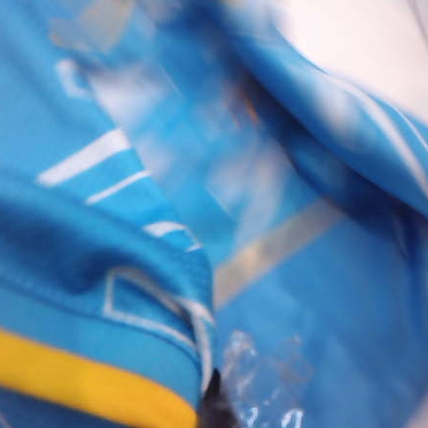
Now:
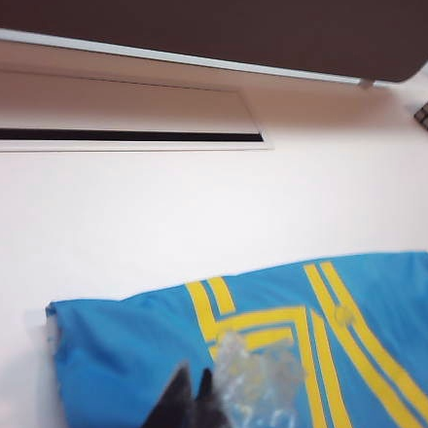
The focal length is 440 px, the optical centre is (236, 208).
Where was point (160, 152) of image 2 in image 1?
out of view
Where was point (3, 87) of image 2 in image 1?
out of view
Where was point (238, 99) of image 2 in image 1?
out of view
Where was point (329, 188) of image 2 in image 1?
out of view
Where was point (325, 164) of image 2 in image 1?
out of view
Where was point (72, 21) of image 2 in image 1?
out of view
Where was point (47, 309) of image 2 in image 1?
out of view
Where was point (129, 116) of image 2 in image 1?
out of view
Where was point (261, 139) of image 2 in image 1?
out of view
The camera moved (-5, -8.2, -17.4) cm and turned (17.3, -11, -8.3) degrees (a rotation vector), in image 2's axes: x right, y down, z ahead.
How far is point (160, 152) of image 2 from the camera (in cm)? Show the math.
In image 1: out of view, so can't triangulate
Depth ≈ 50.2 cm
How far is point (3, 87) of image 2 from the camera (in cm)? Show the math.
In image 1: out of view, so can't triangulate
Depth ≈ 45.2 cm
